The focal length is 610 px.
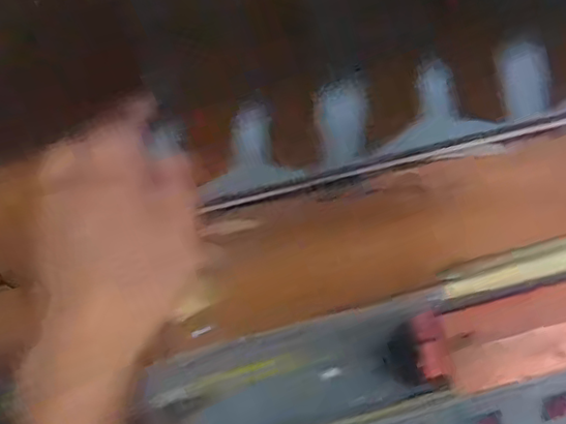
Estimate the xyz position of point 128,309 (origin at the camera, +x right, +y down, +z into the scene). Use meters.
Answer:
(-0.078, 0.054, 0.357)

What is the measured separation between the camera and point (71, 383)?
0.329 m

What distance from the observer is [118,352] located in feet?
1.139

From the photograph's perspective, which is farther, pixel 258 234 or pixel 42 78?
pixel 42 78

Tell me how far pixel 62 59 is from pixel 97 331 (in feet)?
1.278

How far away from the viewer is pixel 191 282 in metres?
0.383

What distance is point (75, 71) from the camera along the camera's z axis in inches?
26.39

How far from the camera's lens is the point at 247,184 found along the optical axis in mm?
403

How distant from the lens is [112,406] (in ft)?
1.112

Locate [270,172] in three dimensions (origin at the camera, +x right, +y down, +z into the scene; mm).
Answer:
(-4, -24, 409)

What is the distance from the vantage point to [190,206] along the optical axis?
1.270 feet

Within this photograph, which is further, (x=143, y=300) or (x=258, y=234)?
(x=258, y=234)

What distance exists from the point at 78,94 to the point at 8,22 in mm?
75

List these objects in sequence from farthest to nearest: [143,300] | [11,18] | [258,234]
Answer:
[11,18] > [258,234] > [143,300]

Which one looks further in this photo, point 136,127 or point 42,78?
point 42,78

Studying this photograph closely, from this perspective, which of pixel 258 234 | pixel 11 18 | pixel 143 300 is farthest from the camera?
pixel 11 18

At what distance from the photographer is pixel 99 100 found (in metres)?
0.686

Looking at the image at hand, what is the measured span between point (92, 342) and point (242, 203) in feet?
0.386

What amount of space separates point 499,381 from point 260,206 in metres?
0.184

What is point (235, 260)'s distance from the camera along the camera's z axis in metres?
0.399

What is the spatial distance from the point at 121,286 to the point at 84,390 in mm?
57

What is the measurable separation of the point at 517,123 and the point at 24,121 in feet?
1.486

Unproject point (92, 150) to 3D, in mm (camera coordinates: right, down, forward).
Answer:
(-97, -31, 381)
